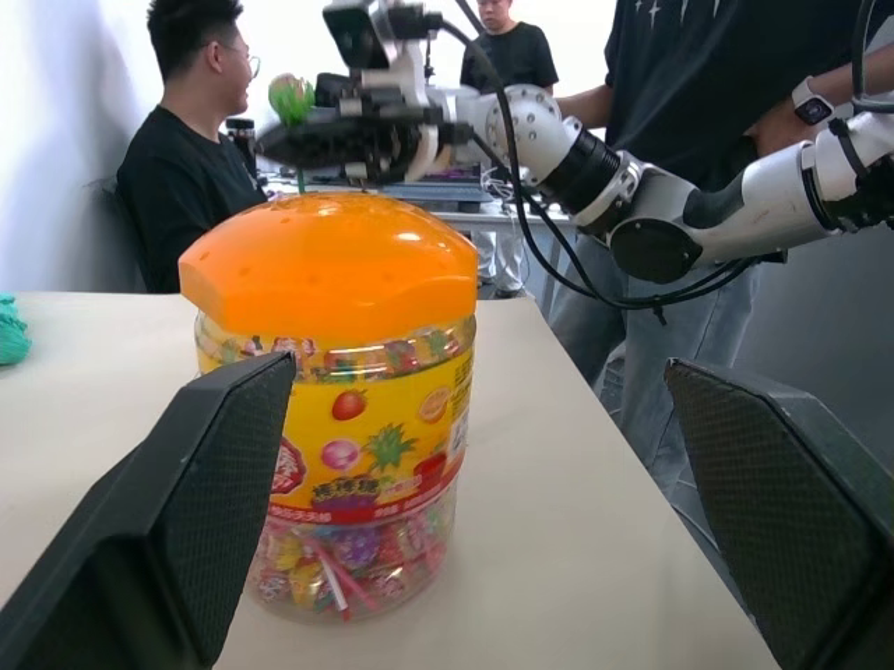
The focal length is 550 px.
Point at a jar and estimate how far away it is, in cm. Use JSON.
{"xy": [355, 282], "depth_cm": 20.2}
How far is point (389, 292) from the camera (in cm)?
20.6
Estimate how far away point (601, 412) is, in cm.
49.8
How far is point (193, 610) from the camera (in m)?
0.063
